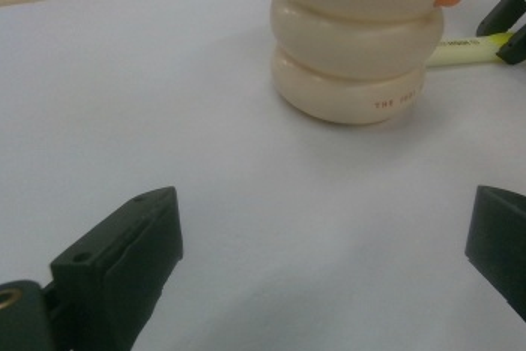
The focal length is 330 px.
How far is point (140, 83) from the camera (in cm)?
23.0
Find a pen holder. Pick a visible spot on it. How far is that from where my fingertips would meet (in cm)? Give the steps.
Where the fingertips would meet: at (320, 201), depth ≈ 11.4 cm
Pen holder: at (357, 45), depth ≈ 16.4 cm
Ahead = object depth − fingertip depth = 16.4 − 11.4 = 5.0 cm
Right of the fingertips ≈ 2.3 cm
Down from the fingertips ≈ -7.5 cm
Straight-line distance = √(ahead² + right² + down²) = √(5.0² + 2.3² + (-7.5)²) = 9.3 cm
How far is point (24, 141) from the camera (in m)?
0.19
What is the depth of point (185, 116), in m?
0.21
